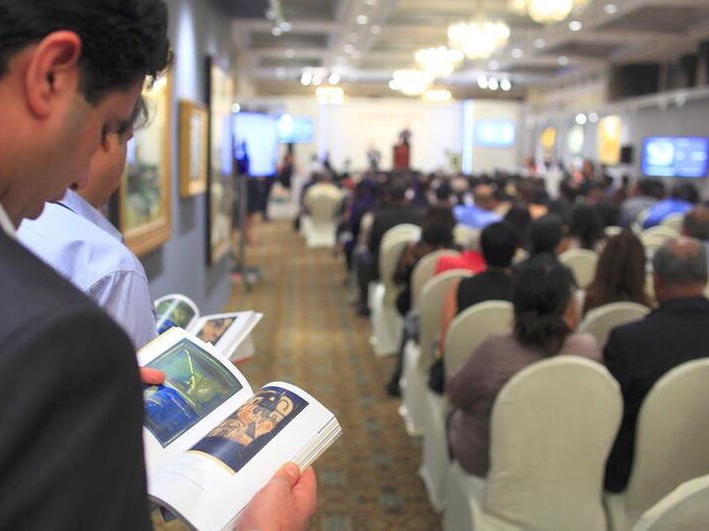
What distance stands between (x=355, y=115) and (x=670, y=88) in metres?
8.99

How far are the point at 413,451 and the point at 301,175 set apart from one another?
1522 cm

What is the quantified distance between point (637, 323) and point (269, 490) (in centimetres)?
205

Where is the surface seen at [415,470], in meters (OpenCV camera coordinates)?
(0.32, 1.07, 4.06)

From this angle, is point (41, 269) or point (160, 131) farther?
point (160, 131)

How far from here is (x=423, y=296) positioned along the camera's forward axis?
4081 millimetres

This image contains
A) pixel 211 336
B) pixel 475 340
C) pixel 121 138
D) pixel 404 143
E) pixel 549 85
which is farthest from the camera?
pixel 549 85

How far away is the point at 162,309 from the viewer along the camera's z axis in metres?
1.91

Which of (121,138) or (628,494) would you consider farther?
(628,494)

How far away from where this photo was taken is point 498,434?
2.45 m

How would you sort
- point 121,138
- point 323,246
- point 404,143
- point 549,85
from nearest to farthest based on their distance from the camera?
point 121,138 → point 323,246 → point 404,143 → point 549,85

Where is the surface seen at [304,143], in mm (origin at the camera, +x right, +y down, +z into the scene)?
(-1427, -3481, 22322)

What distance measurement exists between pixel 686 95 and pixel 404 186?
997 cm

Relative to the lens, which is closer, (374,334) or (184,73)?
(184,73)

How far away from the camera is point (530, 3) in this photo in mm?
8574

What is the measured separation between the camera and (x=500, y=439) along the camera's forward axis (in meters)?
2.45

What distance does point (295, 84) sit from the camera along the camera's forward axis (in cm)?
2506

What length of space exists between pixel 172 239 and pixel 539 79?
64.8 feet

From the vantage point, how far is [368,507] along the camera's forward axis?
359 cm

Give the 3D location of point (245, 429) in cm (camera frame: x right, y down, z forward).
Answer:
(-13, 20, 96)

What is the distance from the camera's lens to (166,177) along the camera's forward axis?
4.75 m

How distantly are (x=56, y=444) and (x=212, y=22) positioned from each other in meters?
6.95

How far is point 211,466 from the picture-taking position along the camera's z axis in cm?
89
